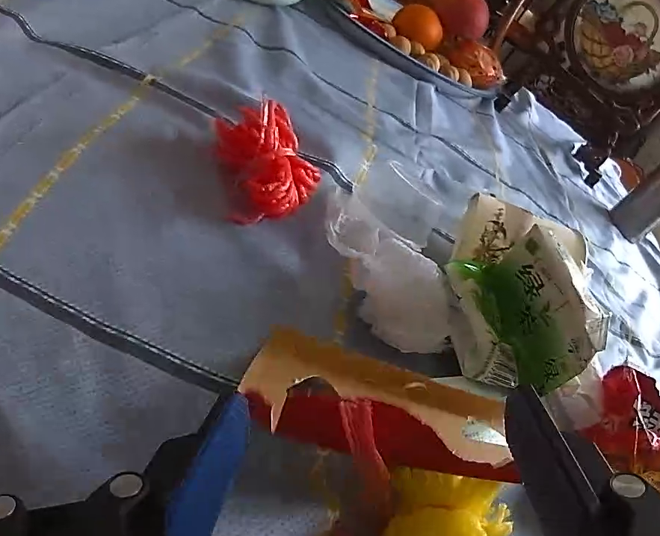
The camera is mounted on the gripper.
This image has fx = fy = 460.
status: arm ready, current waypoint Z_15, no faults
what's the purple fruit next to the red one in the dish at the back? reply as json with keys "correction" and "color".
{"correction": "the fruit beside the red one isn't purple, it's orange", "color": "orange"}
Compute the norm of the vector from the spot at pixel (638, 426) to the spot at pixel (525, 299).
10.2 centimetres
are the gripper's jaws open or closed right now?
the gripper is open, with its two jaws spread apart.
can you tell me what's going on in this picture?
a gripper is reaching over a cloth-covered table scattered with torn packaging, crumpled clear plastic and bundles of string, with a dish of fruit at the back.
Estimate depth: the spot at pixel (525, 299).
23.5 centimetres
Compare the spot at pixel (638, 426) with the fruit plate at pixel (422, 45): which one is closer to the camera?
The spot at pixel (638, 426)
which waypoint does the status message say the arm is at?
waypoint Z_15
